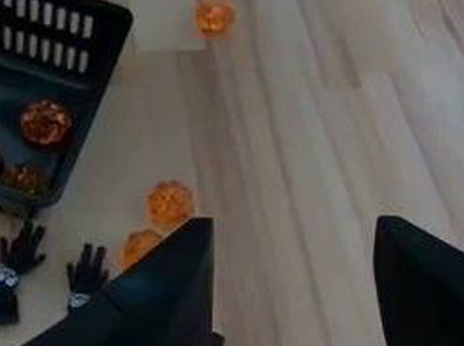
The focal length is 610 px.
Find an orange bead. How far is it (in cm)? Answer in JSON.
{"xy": [172, 198], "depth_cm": 30.4}
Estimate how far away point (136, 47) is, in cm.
35.3
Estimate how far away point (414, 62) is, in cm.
40.5
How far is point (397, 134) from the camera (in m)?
0.367
